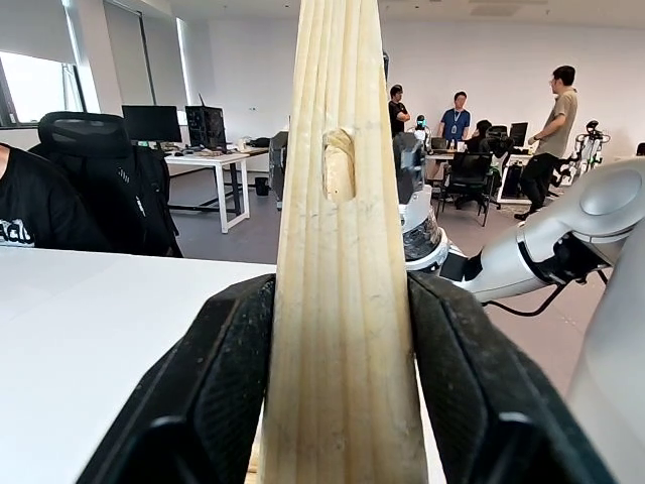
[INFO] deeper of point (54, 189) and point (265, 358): point (54, 189)
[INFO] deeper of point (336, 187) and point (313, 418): point (336, 187)
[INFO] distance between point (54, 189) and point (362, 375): 108.7 centimeters
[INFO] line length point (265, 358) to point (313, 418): 2.0 centimeters
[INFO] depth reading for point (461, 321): 6.7 centimeters
